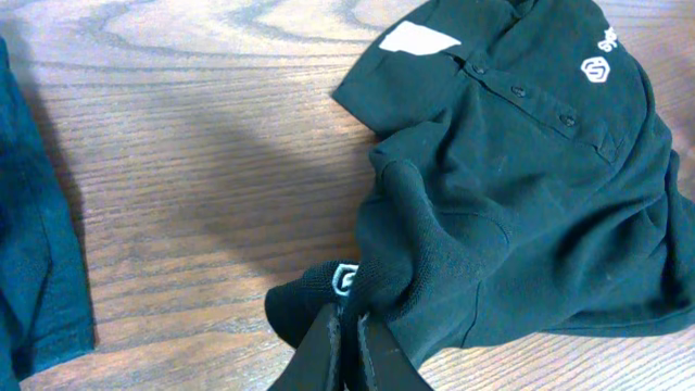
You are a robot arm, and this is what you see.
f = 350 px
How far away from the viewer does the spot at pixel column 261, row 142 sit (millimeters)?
262 millimeters.
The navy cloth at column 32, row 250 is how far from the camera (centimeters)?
18.7 centimeters.
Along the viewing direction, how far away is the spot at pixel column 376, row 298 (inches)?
4.0 inches.
